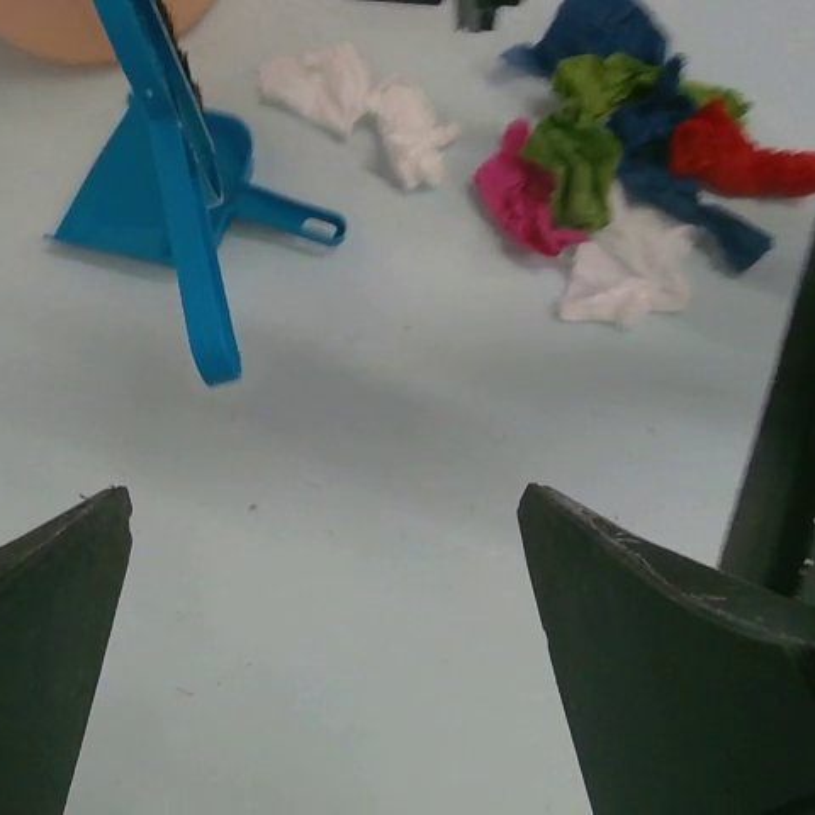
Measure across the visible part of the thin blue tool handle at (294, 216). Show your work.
Real size ≈ 7.4 cm
Opposite edges: (236, 197), (344, 233)
Size in the image = √((344 - 236)² + (233 - 197)²) = 114 px
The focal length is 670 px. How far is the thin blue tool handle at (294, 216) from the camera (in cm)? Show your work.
Distance from the camera = focal length · real size / size in the image = 670 · 7.4 / 114 = 43.5 cm
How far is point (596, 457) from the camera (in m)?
0.380
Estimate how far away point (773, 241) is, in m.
0.418
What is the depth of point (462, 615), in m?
0.359
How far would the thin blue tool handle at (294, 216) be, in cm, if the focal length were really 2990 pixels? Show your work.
Distance from the camera = focal length · real size / size in the image = 2990 · 7.4 / 114 = 194.1 cm
